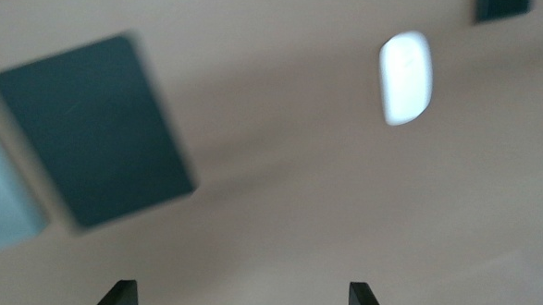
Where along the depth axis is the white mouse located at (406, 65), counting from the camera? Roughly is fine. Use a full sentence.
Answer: The photo places the white mouse located at (406, 65) at a depth of 463 mm.
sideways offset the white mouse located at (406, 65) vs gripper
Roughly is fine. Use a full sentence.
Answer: The side offset from the fingertips to the white mouse located at (406, 65) works out to 191 mm right.
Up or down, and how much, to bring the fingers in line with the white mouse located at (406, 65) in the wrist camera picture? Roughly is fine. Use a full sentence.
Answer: The TCP, moving up or down in the tool frame to center on the white mouse located at (406, 65), needs to go 151 mm up.
